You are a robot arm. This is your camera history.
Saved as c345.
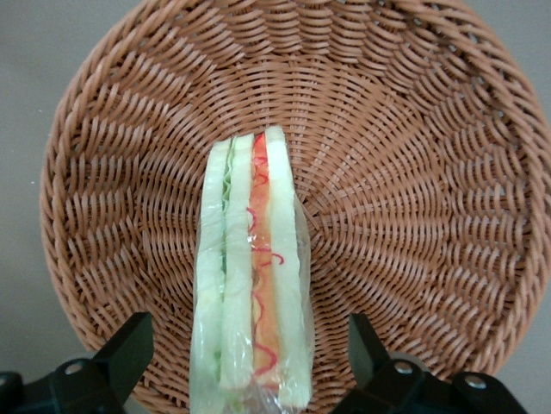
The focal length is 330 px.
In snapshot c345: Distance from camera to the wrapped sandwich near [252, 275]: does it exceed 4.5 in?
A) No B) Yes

B

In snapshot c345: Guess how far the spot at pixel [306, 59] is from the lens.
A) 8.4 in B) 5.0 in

A

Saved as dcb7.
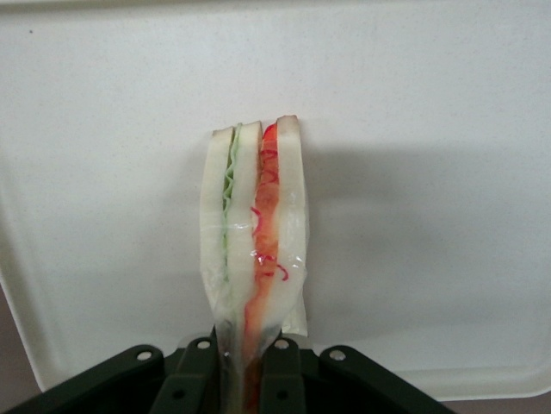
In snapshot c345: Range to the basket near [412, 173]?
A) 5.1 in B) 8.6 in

B

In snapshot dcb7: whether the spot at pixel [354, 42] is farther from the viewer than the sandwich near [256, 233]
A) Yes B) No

A

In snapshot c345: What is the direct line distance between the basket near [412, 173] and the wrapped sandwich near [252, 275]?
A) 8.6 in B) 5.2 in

B

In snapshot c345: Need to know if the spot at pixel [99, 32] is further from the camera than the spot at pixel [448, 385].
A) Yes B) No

A

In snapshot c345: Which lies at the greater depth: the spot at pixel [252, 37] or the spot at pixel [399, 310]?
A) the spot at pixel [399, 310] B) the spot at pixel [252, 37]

A

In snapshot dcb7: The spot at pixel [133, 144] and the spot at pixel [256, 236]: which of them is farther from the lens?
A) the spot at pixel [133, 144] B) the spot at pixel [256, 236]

A

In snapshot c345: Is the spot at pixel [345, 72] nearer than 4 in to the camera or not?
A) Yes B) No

B

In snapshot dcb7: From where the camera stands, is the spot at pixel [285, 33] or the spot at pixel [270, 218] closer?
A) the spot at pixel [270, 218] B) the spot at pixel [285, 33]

A

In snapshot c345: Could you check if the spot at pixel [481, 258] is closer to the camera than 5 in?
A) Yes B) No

B

